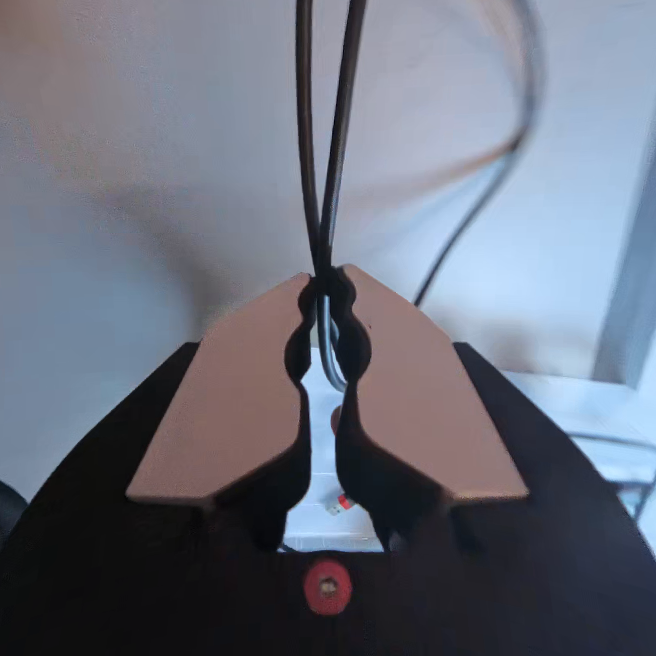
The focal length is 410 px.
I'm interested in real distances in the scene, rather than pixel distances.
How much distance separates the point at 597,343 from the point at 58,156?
35.1cm

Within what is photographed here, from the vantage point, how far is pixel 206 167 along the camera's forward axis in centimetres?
19.5

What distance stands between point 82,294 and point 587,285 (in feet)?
1.02

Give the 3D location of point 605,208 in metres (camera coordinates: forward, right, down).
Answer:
(0.240, 0.167, -0.073)

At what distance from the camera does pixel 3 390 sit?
0.790ft

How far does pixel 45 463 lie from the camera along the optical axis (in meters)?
0.27

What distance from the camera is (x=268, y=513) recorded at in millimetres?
75

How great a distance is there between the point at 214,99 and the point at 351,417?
0.17 metres

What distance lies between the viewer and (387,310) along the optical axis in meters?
0.11

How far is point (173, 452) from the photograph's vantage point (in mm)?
72

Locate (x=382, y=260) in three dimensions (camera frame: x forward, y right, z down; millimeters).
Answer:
(236, 32, -41)

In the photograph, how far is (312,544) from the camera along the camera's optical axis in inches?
13.98

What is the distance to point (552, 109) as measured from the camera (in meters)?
0.20

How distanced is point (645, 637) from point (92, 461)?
0.08m

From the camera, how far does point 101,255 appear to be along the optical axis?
0.687 ft

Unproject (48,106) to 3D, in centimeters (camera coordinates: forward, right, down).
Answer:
(17.2, -12.3, -9.8)

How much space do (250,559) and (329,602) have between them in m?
0.01
